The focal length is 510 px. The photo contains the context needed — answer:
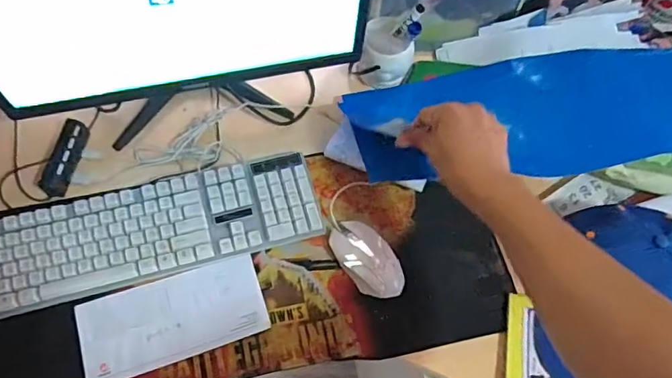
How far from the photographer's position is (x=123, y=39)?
59.5 centimetres

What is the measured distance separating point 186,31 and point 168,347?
14.95 inches

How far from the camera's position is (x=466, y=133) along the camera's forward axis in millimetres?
503

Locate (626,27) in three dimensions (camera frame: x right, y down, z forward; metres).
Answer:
(0.461, -0.257, 0.820)

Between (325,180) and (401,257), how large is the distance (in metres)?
0.151

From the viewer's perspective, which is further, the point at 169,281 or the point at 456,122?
the point at 169,281

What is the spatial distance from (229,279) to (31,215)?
264 millimetres

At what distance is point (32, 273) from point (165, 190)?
7.29 inches

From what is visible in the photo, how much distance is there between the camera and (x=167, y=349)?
2.028 ft

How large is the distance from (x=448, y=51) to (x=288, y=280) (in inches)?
17.55

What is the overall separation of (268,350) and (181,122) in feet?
1.171

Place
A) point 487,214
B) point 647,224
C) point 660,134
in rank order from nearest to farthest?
point 487,214 → point 647,224 → point 660,134

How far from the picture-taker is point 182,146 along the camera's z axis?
2.374 ft

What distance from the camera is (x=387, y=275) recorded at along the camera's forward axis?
0.643m

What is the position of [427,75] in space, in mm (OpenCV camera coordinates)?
(148, -183, 826)

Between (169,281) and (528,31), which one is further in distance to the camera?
(528,31)

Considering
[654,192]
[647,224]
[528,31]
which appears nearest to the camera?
[647,224]

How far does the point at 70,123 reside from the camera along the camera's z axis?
2.338 feet

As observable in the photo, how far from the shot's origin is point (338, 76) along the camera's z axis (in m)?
0.816

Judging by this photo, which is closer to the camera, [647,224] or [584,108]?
[647,224]

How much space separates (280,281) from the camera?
2.168ft

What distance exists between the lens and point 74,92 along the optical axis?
63.9 cm

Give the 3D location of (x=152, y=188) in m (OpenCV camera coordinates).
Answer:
(-0.244, 0.000, 0.680)
